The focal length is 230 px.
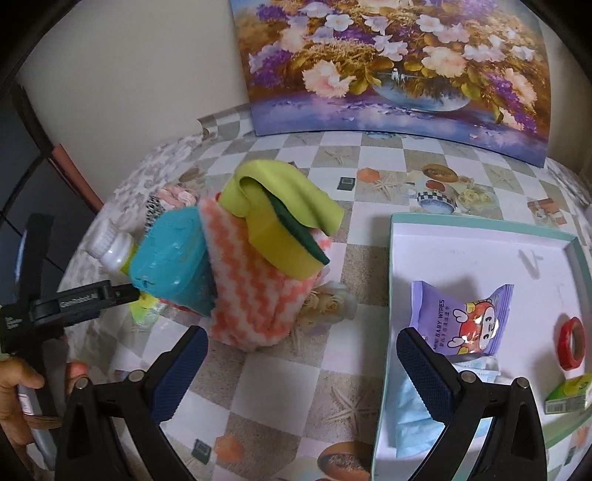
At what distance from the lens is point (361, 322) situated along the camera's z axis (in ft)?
0.60

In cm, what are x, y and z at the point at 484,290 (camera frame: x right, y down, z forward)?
(17.4, 2.8, 16.1)

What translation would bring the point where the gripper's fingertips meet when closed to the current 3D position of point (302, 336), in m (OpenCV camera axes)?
(0.001, 0.028, 0.058)

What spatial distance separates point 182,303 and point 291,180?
129mm

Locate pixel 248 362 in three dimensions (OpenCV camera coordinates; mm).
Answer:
(-45, 90, 183)

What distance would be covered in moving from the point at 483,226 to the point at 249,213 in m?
0.23

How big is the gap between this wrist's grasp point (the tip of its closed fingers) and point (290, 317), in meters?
0.06

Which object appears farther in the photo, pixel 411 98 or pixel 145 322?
pixel 411 98

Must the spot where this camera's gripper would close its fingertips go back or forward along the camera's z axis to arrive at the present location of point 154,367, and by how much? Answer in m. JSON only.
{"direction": "back", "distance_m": 0.063}

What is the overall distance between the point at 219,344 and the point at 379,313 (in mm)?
150

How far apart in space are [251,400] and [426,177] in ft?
1.04

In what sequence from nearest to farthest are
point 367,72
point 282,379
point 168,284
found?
point 168,284 → point 282,379 → point 367,72

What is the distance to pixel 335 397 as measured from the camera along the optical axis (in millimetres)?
154

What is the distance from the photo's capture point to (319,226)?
177mm

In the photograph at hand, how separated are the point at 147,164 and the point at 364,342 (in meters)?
0.70

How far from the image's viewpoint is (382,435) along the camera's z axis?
126 mm

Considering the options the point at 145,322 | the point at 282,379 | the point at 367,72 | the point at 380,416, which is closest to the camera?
the point at 380,416

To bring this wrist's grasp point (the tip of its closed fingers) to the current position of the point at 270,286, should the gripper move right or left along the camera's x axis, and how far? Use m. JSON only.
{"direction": "left", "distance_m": 0.025}

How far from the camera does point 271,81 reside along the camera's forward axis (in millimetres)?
309

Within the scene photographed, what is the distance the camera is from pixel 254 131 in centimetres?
42.1

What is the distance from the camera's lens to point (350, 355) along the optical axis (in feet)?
0.56

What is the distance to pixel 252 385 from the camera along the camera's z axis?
171 millimetres

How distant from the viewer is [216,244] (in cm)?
15.4

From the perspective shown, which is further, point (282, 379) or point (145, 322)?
point (145, 322)

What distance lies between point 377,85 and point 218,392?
17.85 inches

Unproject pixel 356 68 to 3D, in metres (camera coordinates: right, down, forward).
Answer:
(0.089, -0.304, 0.257)

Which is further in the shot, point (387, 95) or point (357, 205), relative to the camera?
point (387, 95)
